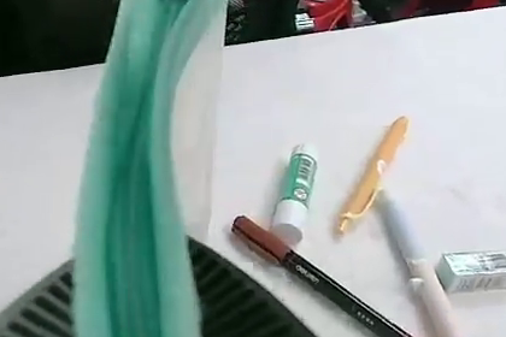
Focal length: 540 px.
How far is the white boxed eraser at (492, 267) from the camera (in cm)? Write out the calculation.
True span ≈ 2.1 cm
Edge pixels: (491, 251), (495, 289)
Span in the image = √((495 - 491)² + (289 - 251)²) = 38 px
Depth = focal length × true span / span in the image = 540 × 2.1 / 38 = 29.8 cm
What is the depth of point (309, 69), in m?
0.495
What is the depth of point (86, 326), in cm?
9.2
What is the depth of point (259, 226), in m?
0.337
